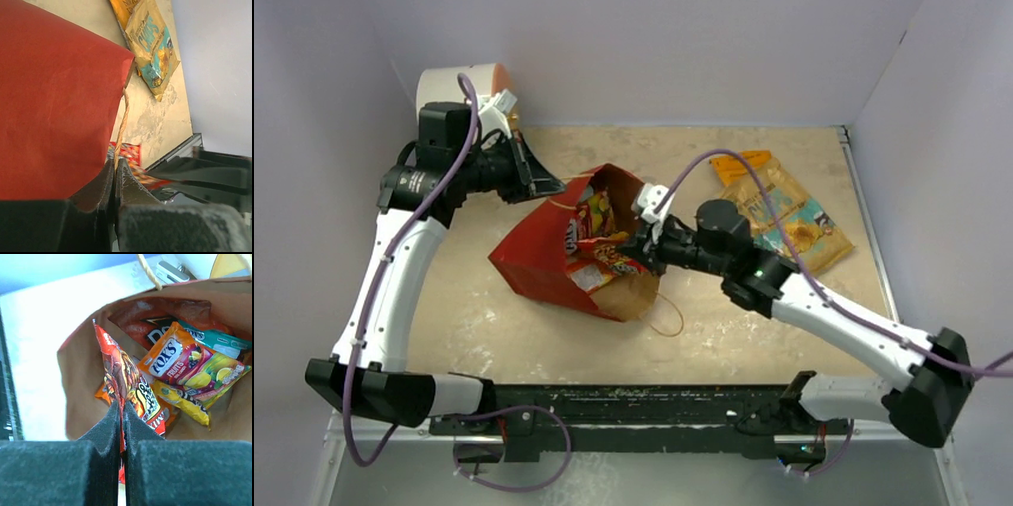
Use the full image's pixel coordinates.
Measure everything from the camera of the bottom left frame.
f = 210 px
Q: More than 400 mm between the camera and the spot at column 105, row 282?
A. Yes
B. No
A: A.
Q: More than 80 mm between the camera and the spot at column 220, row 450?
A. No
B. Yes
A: A.
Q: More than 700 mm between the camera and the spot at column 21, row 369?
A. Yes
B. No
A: B.
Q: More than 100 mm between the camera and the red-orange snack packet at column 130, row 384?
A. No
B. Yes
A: B.
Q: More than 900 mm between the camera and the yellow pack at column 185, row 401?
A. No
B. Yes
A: A.
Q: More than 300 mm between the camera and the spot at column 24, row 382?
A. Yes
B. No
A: A.
